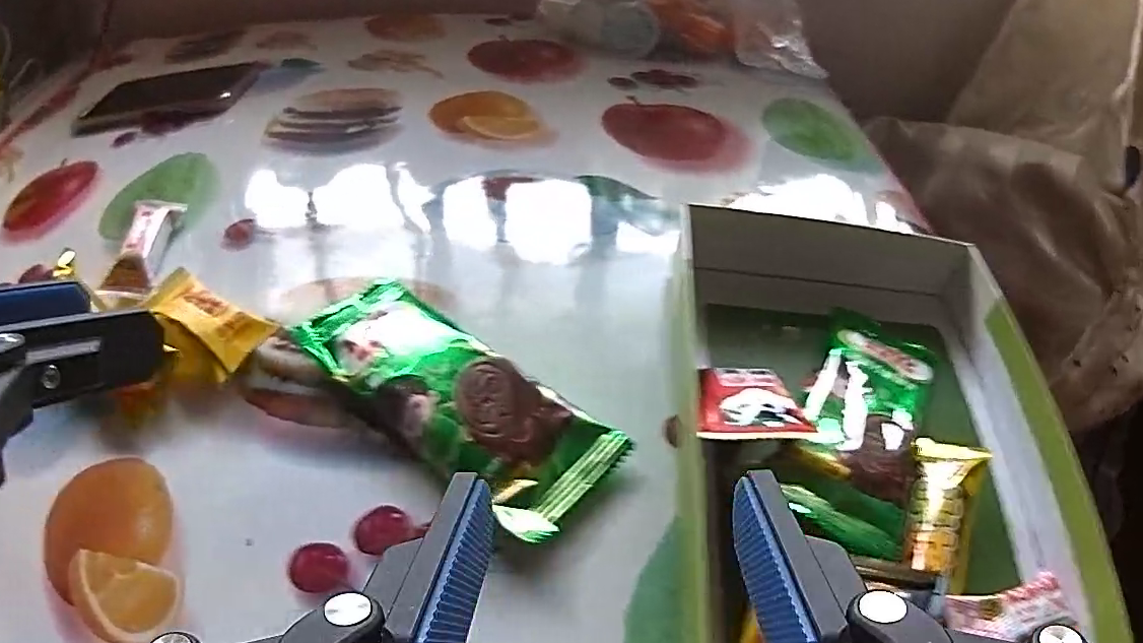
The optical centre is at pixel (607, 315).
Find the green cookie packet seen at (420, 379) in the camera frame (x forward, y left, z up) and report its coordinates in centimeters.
(21.0, 6.5, -1.9)
